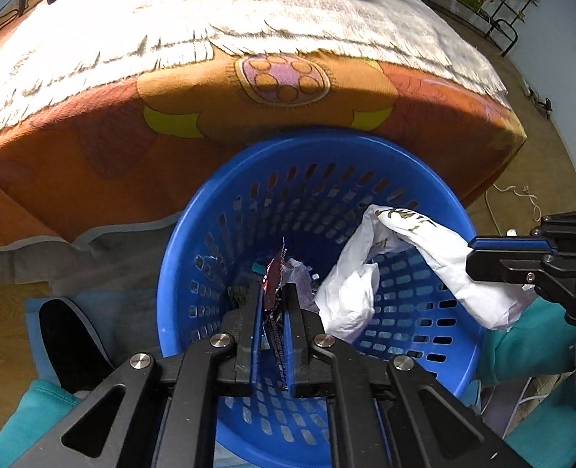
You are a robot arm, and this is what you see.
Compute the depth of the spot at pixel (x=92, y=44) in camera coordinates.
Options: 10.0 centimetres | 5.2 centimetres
10.0 centimetres

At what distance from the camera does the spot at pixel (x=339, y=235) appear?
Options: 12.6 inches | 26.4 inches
12.6 inches

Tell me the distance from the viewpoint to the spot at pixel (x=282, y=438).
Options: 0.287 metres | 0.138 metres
0.138 metres

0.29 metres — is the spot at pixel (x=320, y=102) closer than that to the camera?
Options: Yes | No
Yes

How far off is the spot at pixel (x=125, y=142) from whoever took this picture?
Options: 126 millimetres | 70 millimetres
126 millimetres

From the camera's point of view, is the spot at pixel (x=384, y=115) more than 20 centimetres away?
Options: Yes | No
No

